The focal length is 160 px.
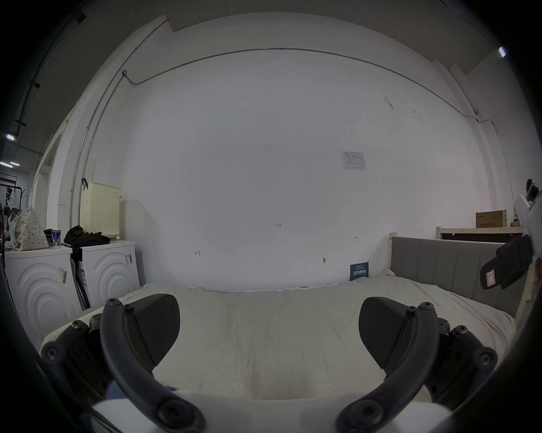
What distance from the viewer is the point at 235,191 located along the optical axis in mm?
984

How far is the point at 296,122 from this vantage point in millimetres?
995

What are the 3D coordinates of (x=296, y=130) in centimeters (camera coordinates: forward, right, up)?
(99.4, 17.6, 60.0)

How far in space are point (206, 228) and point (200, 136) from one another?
0.649 meters

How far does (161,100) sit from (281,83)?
3.382 feet

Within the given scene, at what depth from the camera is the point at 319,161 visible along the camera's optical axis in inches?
38.96

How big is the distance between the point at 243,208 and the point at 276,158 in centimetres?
38.3

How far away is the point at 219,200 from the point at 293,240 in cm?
52.8

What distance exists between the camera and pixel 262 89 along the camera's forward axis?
3.278 feet

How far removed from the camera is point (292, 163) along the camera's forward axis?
992mm

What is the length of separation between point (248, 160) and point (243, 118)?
13.24 inches

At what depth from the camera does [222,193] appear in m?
0.981

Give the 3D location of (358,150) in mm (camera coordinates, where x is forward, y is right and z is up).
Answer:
(983, 625, 477)

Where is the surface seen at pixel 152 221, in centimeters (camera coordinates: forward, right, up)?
(92.9, -83.0, -2.9)

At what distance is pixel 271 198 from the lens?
0.989 meters

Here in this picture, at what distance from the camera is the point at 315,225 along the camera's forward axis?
98.4cm

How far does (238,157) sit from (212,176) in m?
0.204

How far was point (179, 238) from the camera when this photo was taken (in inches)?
38.12
